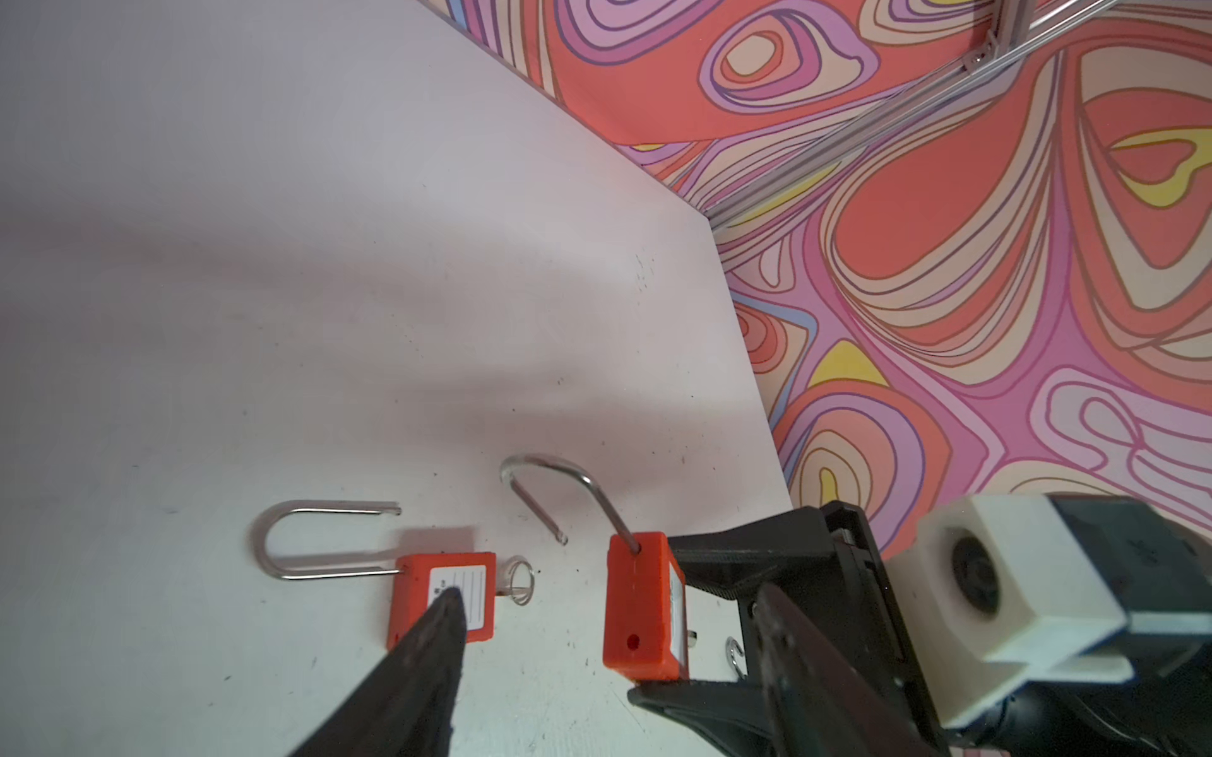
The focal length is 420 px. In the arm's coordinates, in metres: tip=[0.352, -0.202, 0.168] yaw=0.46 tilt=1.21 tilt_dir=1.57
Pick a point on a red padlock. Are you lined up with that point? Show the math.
Red padlock: pixel (646, 602)
Spot straight below the gripper: (322, 629)
Error right in the picture ≈ 0.043 m
Error up in the picture ≈ 0.006 m
Picture right, in the arm's axes = (cos(yaw), sin(yaw)) = (cos(0.46), sin(0.46)) = (0.896, 0.444)
Picture up, in the arm's axes = (-sin(yaw), cos(yaw)) = (-0.444, 0.896)
Move = error right · picture right + error up · picture up = 0.043 · (0.896, 0.444) + 0.006 · (-0.444, 0.896) = (0.036, 0.024) m
Target = tip + move = (0.352, -0.202) + (0.036, 0.024) = (0.388, -0.178) m
Length of the move = √(0.036² + 0.024²) = 0.043 m
Lined up (within 0.02 m)? 0.043 ≥ 0.02, so no
